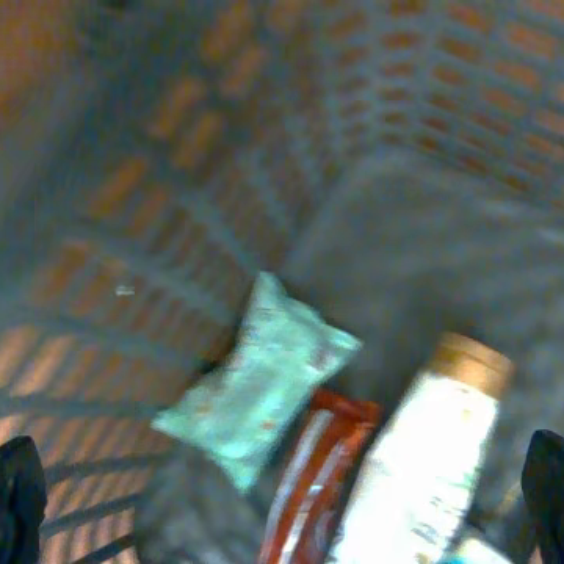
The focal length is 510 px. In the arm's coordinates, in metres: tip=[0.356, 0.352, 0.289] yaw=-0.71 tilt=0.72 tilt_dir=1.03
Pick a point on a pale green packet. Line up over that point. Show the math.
Pale green packet: pixel (234, 412)
Going straight down, the gripper lands at: (339, 428)
Gap right in the image ≈ -0.064 m
Gap up in the image ≈ 0.010 m
Image right, in the arm's axes = (cos(yaw), sin(yaw)) = (cos(-0.71), sin(-0.71)) = (0.758, -0.652)
Image up, in the arm's axes = (-sin(yaw), cos(yaw)) = (0.652, 0.758)
Move = gap right · image right + gap up · image up = -0.064 · (0.758, -0.652) + 0.010 · (0.652, 0.758) = (-0.042, 0.049) m
Goal = tip + move = (0.356, 0.352) + (-0.042, 0.049) = (0.314, 0.401) m
Length of the move = √((-0.042)² + 0.049²) = 0.065 m
Lined up before the move (within 0.02 m)? 0.065 ≥ 0.02, so no
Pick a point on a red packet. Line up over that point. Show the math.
Red packet: pixel (342, 420)
Going straight down, the gripper lands at: (339, 428)
Gap right in the image ≈ 0.002 m
Gap up in the image ≈ 0.005 m
Image right, in the arm's axes = (cos(yaw), sin(yaw)) = (cos(-0.71), sin(-0.71)) = (0.758, -0.652)
Image up, in the arm's axes = (-sin(yaw), cos(yaw)) = (0.652, 0.758)
Move = gap right · image right + gap up · image up = 0.002 · (0.758, -0.652) + 0.005 · (0.652, 0.758) = (0.005, 0.002) m
Goal = tip + move = (0.356, 0.352) + (0.005, 0.002) = (0.361, 0.354) m
Length of the move = √(0.005² + 0.002²) = 0.005 m
Lined up before the move (within 0.02 m)? 0.005 < 0.02, so yes
